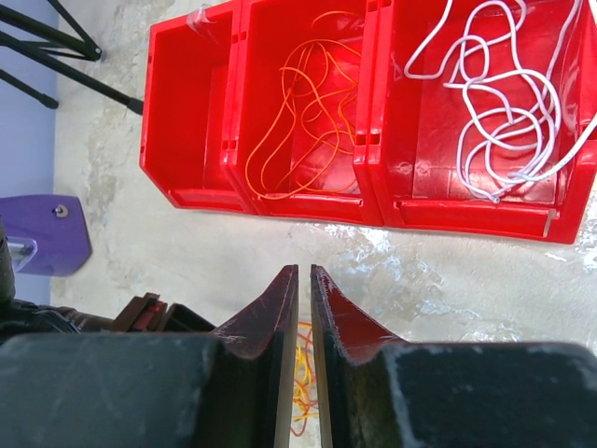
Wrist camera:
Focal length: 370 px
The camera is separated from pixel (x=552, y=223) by 0.216 meters.
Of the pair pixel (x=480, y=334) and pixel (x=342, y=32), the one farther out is pixel (x=342, y=32).
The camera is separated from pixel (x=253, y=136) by 0.309 meters.
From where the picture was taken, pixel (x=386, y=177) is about 0.244 meters away.
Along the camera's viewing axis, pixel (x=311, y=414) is 0.348 meters out.
